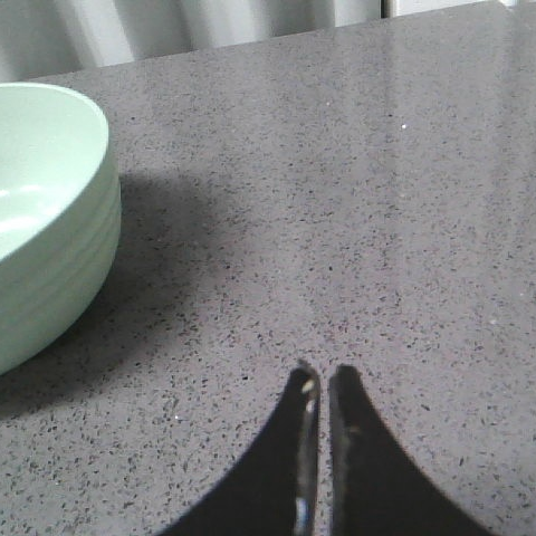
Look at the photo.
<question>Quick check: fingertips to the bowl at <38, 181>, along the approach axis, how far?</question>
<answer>10.0 inches</answer>
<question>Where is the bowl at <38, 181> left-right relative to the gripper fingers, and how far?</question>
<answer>left: 7.0 inches</answer>
